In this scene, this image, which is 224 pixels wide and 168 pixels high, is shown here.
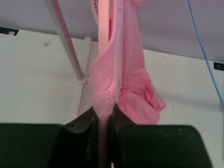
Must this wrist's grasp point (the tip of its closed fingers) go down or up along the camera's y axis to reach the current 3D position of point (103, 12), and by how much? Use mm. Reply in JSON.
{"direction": "up", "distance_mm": 64}

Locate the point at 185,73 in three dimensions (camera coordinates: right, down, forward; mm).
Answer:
(298, -53, 552)

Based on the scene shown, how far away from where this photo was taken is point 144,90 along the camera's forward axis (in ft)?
1.319

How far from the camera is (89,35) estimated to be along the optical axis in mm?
595

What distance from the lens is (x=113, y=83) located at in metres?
0.087

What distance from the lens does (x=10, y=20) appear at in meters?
0.585

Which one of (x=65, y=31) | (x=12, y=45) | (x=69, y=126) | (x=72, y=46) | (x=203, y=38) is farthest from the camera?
(x=12, y=45)

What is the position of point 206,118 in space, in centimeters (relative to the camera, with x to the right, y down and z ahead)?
(34.1, 11.6, 49.0)

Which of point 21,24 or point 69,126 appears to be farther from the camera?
point 21,24

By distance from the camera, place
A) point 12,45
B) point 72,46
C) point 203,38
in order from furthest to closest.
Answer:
point 12,45
point 203,38
point 72,46

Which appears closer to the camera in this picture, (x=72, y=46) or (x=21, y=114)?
(x=72, y=46)

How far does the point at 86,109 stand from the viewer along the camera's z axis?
500 mm

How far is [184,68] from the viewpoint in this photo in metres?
0.558

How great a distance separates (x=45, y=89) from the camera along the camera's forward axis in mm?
525

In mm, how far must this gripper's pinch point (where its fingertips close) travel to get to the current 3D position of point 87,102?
371

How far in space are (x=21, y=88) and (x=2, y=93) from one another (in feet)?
0.224

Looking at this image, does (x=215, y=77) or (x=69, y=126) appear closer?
(x=69, y=126)

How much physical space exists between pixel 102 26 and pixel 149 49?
0.547m

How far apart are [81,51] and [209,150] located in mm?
596

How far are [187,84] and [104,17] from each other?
540 millimetres

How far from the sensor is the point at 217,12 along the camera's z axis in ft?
1.295

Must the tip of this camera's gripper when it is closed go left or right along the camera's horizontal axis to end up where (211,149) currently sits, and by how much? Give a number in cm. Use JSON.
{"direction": "right", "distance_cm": 2.9}

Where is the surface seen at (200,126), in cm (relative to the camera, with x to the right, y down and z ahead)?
(31.4, 14.2, 48.0)

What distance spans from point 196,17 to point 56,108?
55.6 cm

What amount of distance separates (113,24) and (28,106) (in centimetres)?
52.7

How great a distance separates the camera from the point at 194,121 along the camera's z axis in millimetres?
486

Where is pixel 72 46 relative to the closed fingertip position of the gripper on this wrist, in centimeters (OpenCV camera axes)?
(-9.1, -11.4, 18.4)
